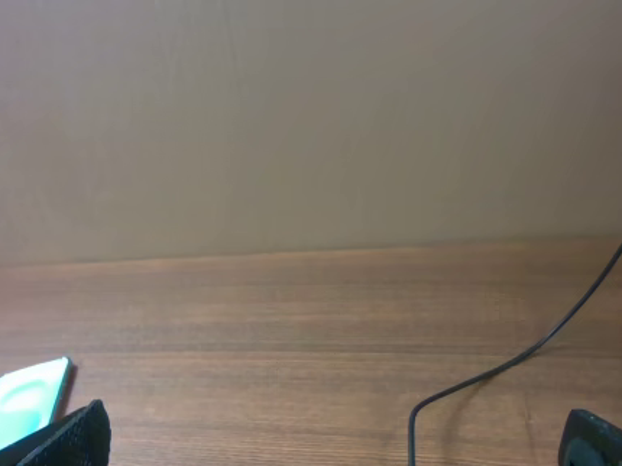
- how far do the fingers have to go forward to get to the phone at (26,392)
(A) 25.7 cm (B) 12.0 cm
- (A)
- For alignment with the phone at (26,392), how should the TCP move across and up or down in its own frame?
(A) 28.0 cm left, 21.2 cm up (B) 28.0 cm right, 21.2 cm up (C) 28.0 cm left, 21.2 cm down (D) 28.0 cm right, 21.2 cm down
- (C)
